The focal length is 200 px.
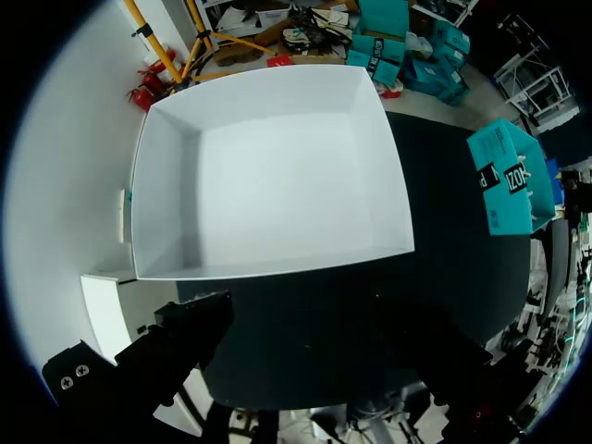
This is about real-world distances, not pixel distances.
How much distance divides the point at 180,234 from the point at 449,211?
58.5 cm

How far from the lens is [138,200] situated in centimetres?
22.6

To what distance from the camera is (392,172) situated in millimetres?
237

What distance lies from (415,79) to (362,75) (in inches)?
54.07

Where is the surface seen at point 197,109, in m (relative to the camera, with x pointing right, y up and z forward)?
(-0.200, 0.226, 0.286)

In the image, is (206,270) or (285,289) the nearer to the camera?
(206,270)

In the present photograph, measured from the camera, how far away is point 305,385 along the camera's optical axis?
1.067 feet

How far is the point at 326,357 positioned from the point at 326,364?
0.021 metres

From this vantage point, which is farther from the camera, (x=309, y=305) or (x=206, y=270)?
(x=309, y=305)

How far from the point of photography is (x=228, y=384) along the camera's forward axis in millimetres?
322

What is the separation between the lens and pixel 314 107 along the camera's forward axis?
1.131 feet

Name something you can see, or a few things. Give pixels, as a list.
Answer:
- teal shoebox (509, 180)

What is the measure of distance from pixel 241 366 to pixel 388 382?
13.61 inches

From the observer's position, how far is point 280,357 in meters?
0.330

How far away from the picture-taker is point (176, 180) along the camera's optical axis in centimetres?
33.3

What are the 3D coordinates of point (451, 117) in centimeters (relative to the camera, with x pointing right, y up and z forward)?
(125.3, 92.1, 106.8)

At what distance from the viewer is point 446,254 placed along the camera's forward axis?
0.349 m
